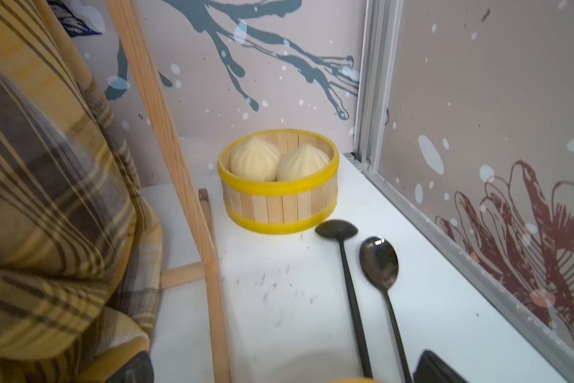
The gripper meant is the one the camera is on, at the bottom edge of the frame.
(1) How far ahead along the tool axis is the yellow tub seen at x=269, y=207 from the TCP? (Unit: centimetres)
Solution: 21.5 centimetres
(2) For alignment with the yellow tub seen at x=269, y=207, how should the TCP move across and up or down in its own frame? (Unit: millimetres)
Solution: Left: 17 millimetres, down: 43 millimetres
